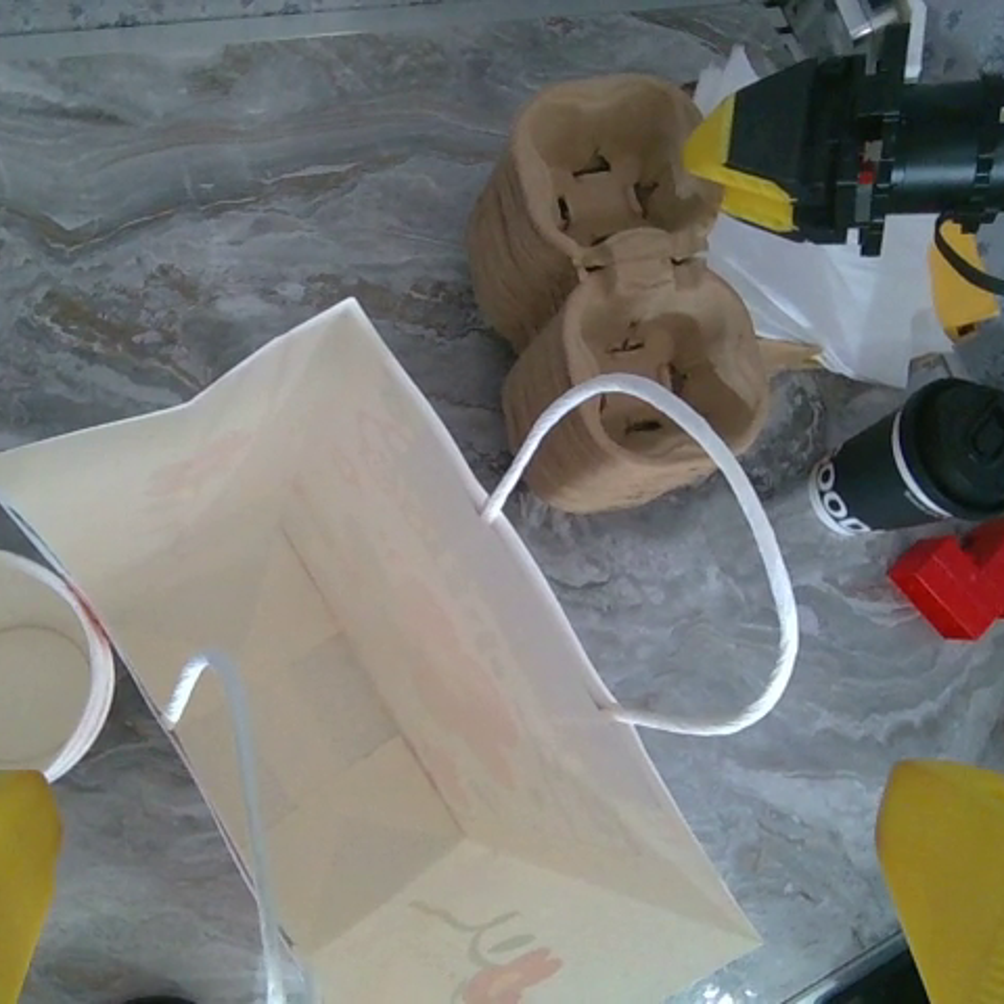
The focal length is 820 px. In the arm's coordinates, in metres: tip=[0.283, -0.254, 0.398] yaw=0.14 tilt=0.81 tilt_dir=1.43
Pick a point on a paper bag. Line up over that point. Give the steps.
Paper bag: pixel (480, 841)
Spot straight below the gripper: (262, 786)
Error right in the picture ~ 0.115 m
Error up in the picture ~ -0.027 m
Picture right, in the arm's axes = (cos(yaw), sin(yaw)) = (cos(0.14), sin(0.14)) = (0.990, 0.140)
Picture up, in the arm's axes = (-sin(yaw), cos(yaw)) = (-0.140, 0.990)
Move = error right * picture right + error up * picture up = 0.115 * (0.990, 0.140) + (-0.027) * (-0.140, 0.990) = (0.118, -0.011) m
Target = tip + move = (0.283, -0.254) + (0.118, -0.011) = (0.401, -0.265) m
Distance to move = sqrt(0.118**2 + (-0.011)**2) = 0.119 m
Lined up to begin with (within 0.02 m)? 0.119 >= 0.02, so no
